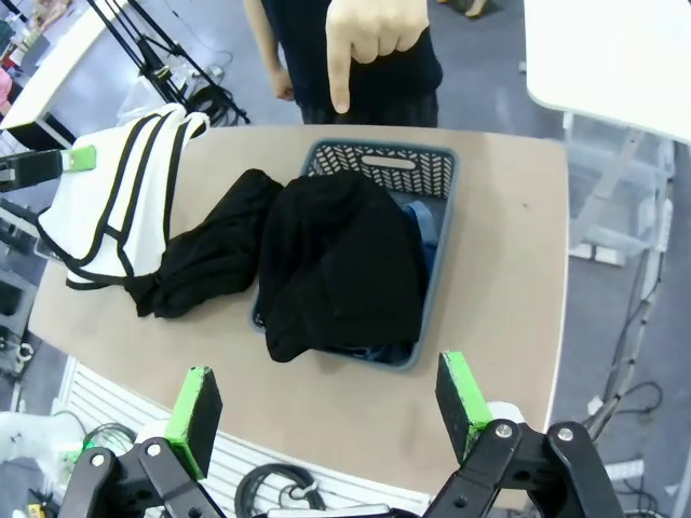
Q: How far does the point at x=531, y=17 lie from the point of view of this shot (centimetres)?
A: 74.3 cm
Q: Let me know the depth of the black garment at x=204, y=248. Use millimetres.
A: 645 mm
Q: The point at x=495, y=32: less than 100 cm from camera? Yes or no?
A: No
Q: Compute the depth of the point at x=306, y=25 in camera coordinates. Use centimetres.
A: 65.8 cm
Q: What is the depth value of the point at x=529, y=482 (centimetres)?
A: 8.8 cm
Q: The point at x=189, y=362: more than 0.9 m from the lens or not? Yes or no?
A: No
